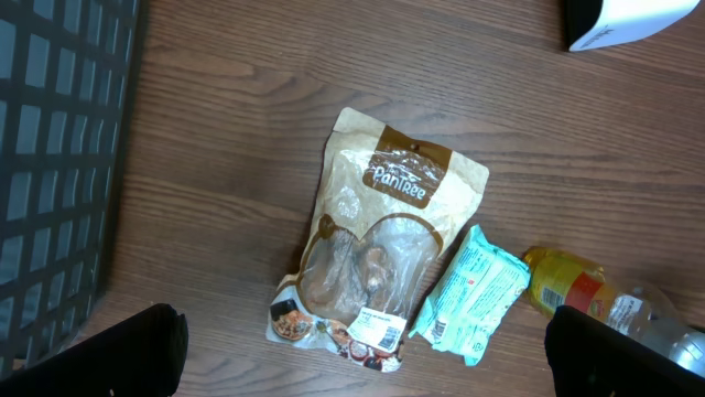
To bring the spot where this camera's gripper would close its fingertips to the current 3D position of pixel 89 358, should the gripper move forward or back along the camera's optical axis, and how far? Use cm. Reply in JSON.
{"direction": "back", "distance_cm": 3.1}

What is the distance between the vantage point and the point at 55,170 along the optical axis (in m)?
0.216

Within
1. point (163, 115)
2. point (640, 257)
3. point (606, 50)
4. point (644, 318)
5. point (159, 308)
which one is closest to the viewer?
point (159, 308)

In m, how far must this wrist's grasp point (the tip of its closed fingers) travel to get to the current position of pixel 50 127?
0.219

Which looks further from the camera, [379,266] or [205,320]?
[205,320]

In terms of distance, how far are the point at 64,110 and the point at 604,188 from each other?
461 millimetres

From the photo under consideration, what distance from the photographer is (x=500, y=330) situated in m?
0.375

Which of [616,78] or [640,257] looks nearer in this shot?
[616,78]

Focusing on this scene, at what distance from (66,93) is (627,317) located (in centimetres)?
38.7

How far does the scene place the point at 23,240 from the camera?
0.657 feet

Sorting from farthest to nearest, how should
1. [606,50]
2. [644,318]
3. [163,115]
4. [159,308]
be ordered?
[606,50]
[163,115]
[644,318]
[159,308]

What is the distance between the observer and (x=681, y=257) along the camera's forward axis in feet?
1.250

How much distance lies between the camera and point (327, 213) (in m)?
0.318

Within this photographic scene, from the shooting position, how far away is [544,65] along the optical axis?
349 millimetres

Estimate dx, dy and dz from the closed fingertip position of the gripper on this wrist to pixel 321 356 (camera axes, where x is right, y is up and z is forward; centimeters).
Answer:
(-3.4, -12.7, 27.0)

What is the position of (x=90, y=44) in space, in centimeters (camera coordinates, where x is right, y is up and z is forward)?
(-16.9, 9.9, 22.7)

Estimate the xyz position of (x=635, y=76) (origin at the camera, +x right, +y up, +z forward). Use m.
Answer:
(0.282, 0.124, 0.356)

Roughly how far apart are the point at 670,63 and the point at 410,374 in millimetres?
413

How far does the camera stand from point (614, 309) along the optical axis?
24.9 centimetres

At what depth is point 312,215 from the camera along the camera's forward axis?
1.140 ft

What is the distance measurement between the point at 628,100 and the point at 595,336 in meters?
0.384

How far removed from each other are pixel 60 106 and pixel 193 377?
0.279 m

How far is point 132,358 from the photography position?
0.075 metres

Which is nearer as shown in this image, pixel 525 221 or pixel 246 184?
pixel 246 184

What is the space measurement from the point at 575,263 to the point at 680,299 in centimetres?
17.7

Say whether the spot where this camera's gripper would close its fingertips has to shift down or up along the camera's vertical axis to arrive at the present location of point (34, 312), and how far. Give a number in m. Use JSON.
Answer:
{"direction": "down", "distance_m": 0.038}

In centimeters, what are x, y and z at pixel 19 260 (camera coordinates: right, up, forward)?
(-19.0, -3.5, 20.0)
